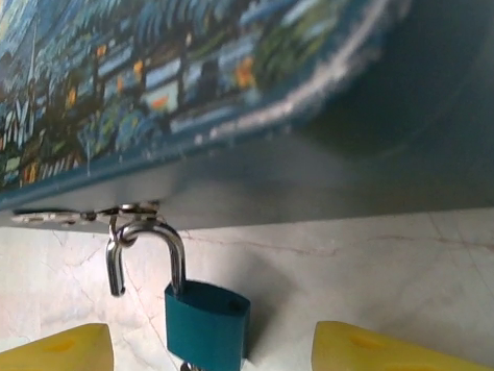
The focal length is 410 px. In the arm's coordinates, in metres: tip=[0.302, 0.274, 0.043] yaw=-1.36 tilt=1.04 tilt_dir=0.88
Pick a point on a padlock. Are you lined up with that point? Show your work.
Padlock: at (207, 325)
Going straight down, the gripper lands at: (296, 335)
Gap right in the picture: about -0.013 m
Gap up in the picture: about 0.003 m
Picture right, in the arm's axes = (cos(yaw), sin(yaw)) = (cos(-1.36), sin(-1.36)) = (0.209, -0.978)
Picture up, in the arm's axes = (-sin(yaw), cos(yaw)) = (0.978, 0.209)
Move = gap right * picture right + gap up * picture up = -0.013 * (0.209, -0.978) + 0.003 * (0.978, 0.209) = (0.000, 0.013) m
New position = tip + move = (0.302, 0.274) + (0.000, 0.013) = (0.302, 0.287) m
Length of the move = sqrt(0.000^2 + 0.013^2) = 0.013 m
Lined up (within 0.02 m)? 0.013 < 0.02, so yes
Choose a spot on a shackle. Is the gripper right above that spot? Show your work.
Shackle: at (176, 261)
Going straight down, the gripper lands at: (296, 335)
Gap right in the picture: about -0.016 m
Gap up in the picture: about 0.020 m
Picture right, in the arm's axes = (cos(yaw), sin(yaw)) = (cos(-1.36), sin(-1.36)) = (0.209, -0.978)
Picture up, in the arm's axes = (-sin(yaw), cos(yaw)) = (0.978, 0.209)
Move = gap right * picture right + gap up * picture up = -0.016 * (0.209, -0.978) + 0.020 * (0.978, 0.209) = (0.016, 0.020) m
New position = tip + move = (0.302, 0.274) + (0.016, 0.020) = (0.318, 0.294) m
Length of the move = sqrt(0.016^2 + 0.020^2) = 0.026 m
Lined up (within 0.02 m)? 0.026 >= 0.02, so no
